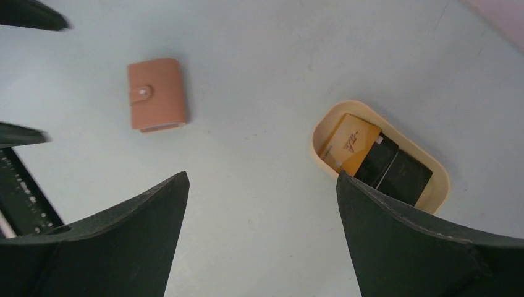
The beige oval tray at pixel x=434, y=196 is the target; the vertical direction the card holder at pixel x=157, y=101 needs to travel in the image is down.
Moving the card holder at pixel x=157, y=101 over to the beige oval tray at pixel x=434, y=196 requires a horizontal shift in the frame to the right.
